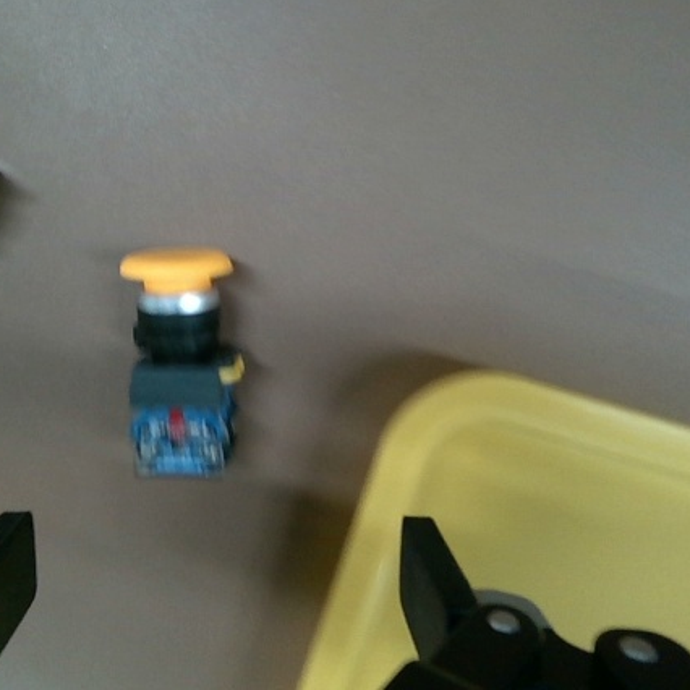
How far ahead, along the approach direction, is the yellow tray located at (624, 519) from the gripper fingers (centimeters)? 6.9 cm
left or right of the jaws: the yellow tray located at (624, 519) right
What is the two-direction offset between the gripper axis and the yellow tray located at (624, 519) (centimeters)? right by 14.8 cm and down by 3.1 cm
